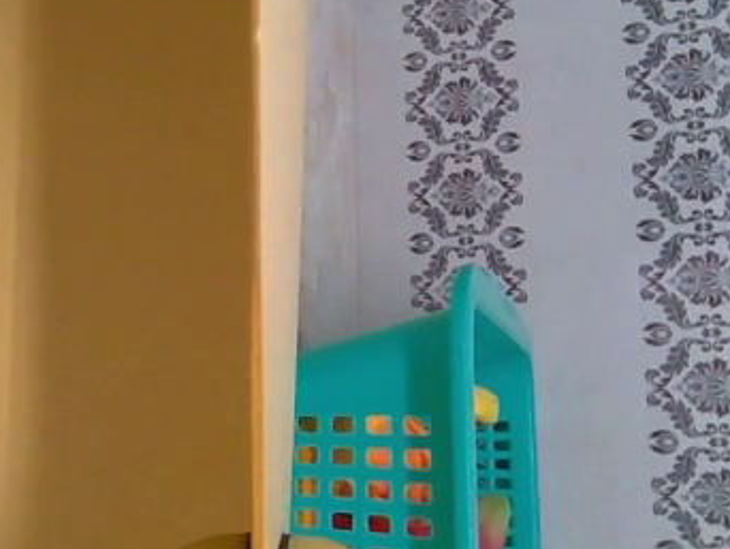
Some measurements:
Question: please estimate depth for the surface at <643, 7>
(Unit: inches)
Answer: 20.5 inches

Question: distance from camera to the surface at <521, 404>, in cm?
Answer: 49.4 centimetres

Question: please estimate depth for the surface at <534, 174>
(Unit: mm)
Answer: 525 millimetres

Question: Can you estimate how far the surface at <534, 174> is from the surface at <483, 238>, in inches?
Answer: 1.9 inches

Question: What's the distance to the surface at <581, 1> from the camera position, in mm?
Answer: 531 millimetres

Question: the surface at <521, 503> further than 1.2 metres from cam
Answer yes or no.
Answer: No

